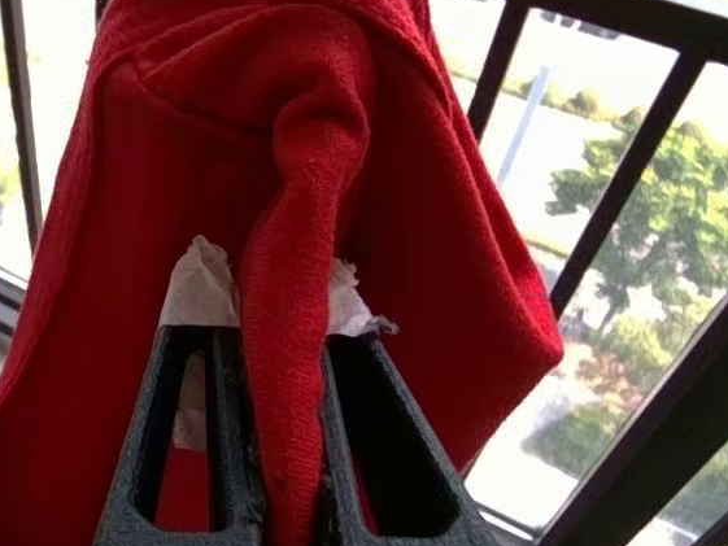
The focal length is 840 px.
Can you tell how far point (x=698, y=27) is from the camera? Answer in centimetres. Just the number.

57.5

Tell me the distance between the camera and point (x=392, y=46). Answer in centimetres. Just the number.

14.1

How far from point (x=698, y=27) is point (x=539, y=499)? Answer in centimetres. Just the number.

60.6

If I'm looking through this camera, how far away is point (x=444, y=301)? Answer in centimetres. Just the number.

15.4

Depth comparison between point (x=415, y=292) and point (x=539, y=499): which is farther?

point (x=539, y=499)

Compared with point (x=396, y=74), is point (x=650, y=327) farther from the camera? Return a boolean.

true

